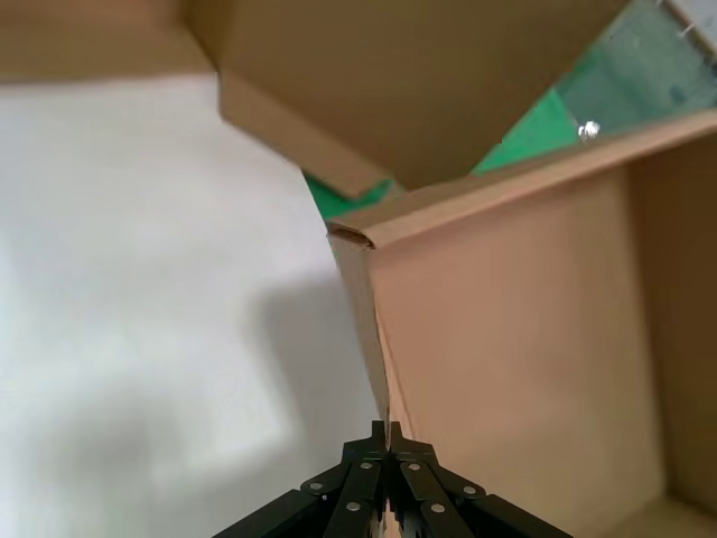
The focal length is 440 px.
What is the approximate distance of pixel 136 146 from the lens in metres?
0.296

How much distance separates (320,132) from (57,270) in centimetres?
23.1

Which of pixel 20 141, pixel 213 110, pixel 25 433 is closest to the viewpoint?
pixel 25 433

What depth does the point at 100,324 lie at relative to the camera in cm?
23.4

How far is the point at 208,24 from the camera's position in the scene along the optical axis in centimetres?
35.1

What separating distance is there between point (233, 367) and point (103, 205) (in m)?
0.126

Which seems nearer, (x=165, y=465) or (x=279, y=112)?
(x=165, y=465)

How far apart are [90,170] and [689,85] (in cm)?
547.0

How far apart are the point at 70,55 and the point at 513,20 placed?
0.981 feet

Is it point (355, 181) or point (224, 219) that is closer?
point (224, 219)

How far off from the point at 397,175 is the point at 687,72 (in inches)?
209.59

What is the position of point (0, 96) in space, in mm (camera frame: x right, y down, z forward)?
(-219, -106, 264)

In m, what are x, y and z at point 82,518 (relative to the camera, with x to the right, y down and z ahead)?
(-0.124, 0.109, 0.193)

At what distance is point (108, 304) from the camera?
0.240 metres

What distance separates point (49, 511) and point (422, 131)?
325 mm

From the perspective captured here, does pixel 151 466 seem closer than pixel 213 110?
Yes

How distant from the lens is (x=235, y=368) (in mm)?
259

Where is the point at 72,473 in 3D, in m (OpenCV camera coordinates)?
(-0.132, 0.092, 0.198)

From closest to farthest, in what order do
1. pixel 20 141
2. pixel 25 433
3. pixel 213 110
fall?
pixel 25 433 → pixel 20 141 → pixel 213 110

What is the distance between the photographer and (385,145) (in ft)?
1.215

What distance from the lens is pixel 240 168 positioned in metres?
0.334

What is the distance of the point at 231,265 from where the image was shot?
29.1 cm

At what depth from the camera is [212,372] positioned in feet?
0.825
